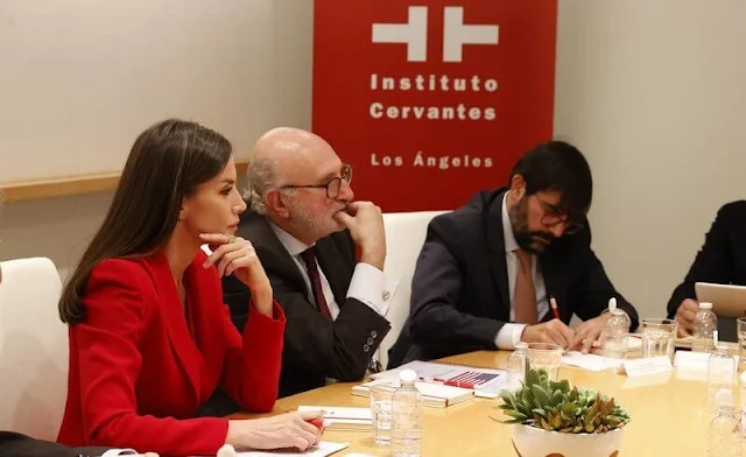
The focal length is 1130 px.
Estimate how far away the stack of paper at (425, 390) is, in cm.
268.0
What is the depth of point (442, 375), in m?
2.898
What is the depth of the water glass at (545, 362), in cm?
271.3
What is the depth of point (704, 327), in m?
3.357
